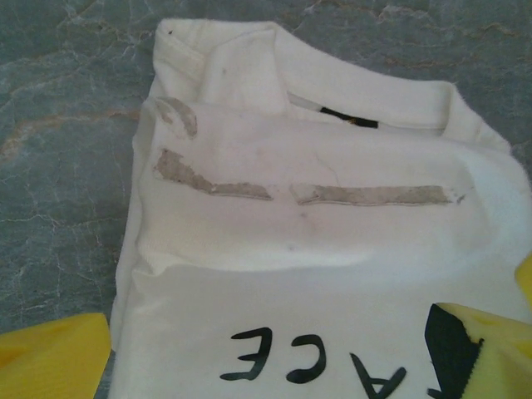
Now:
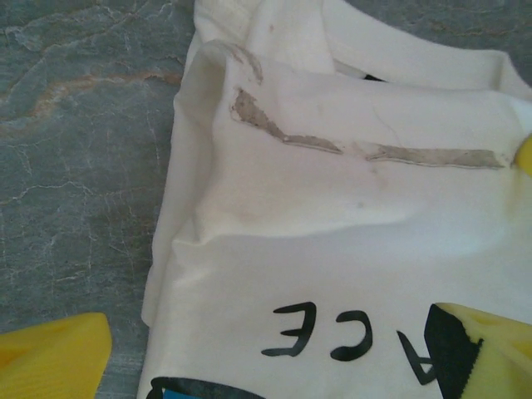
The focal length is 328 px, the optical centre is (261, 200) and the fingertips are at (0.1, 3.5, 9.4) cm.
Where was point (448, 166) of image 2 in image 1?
[388, 204]
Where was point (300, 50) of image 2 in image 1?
[253, 90]
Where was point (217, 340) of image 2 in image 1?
[177, 364]
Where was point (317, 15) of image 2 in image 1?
[269, 56]
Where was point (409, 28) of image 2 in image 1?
[363, 62]
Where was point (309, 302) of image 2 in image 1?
[265, 328]
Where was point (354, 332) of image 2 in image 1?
[308, 356]
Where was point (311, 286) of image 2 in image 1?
[262, 314]
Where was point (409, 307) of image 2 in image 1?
[361, 332]
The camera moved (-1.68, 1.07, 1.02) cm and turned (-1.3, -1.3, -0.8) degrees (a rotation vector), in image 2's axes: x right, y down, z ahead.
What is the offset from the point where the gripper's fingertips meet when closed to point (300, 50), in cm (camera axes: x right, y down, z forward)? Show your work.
In image 1: (253, 90)
Lens distortion: small
With the camera's turn undone = (253, 90) rotated by (1.3, 1.3, 0.8) degrees = (262, 82)
Shift in x = 262 - 300 = -38 px
Pixels from centre = 262 - 261 = 1 px
Depth = (focal length × move right - pixels from centre × move ahead) / shift = (328 × (-1.68) - 1 × 1.02) / (-38) = (-551.04 - 1.02) / (-38) = -552.06 / (-38) = 14.5 cm
Right of the camera = (x - centre x) × depth / focal length = (300 - 261) × 14.5 / 328 = 1.7 cm
Down from the camera = (y - centre y) × depth / focal length = (50 - 200) × 14.5 / 328 = -6.6 cm
From the fingertips = (right, down, depth) - fingertips = (1.7, -6.6, 14.5) - (0.1, 3.5, 9.4) = (1.6, -10.1, 5.1) cm
If I closed now, would that point be between the fingertips? no
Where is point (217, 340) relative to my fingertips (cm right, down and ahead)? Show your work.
In image 1: (177, 364)
Lens distortion: small
With the camera's turn undone = (177, 364) rotated by (1.3, 1.3, 0.8) degrees = (184, 353)
Shift in x = 184 - 217 = -33 px
Pixels from centre = 184 - 261 = -77 px
Depth = (focal length × move right - pixels from centre × move ahead) / shift = (328 × (-1.68) - (-77) × 1.02) / (-33) = (-551.04 - (-78.54)) / (-33) = -472.5 / (-33) = 14.3 cm
Right of the camera = (x - centre x) × depth / focal length = (217 - 261) × 14.3 / 328 = -1.9 cm
Down from the camera = (y - centre y) × depth / focal length = (340 - 200) × 14.3 / 328 = 6.1 cm
From the fingertips = (right, down, depth) - fingertips = (-1.9, 6.1, 14.3) - (0.1, 3.5, 9.4) = (-2.0, 2.6, 4.9) cm
If I closed now, would that point be between the fingertips? no
